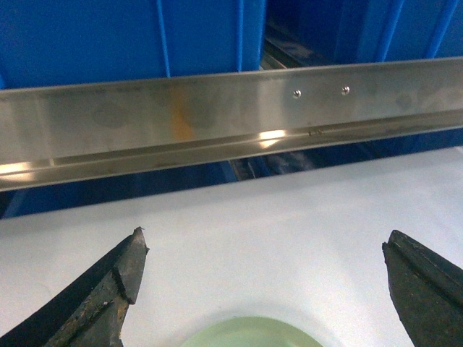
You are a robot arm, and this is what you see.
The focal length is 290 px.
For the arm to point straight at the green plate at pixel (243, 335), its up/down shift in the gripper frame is 197 mm down.
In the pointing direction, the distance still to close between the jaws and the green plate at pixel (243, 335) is 86 mm.
